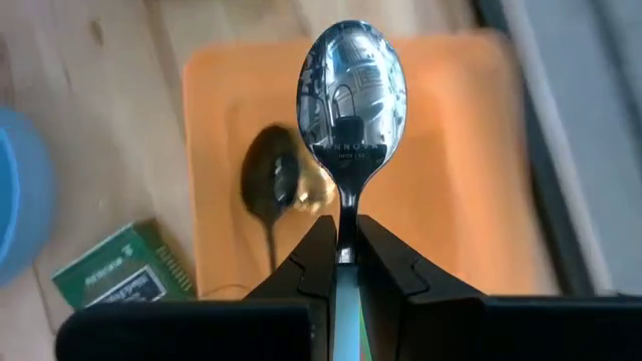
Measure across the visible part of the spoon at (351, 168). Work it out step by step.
Real span ≈ 6.9 cm
Edge pixels: (351, 20), (351, 264)
Span in the image = 264 − 20 = 244 px
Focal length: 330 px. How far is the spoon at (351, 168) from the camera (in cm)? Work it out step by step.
Depth = focal length × real span ÷ span in the image = 330 × 6.9 ÷ 244 = 9.3 cm
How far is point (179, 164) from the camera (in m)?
0.235
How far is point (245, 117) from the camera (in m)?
0.241
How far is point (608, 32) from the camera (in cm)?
27.0
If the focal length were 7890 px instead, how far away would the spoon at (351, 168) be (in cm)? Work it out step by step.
Depth = focal length × real span ÷ span in the image = 7890 × 6.9 ÷ 244 = 223.1 cm
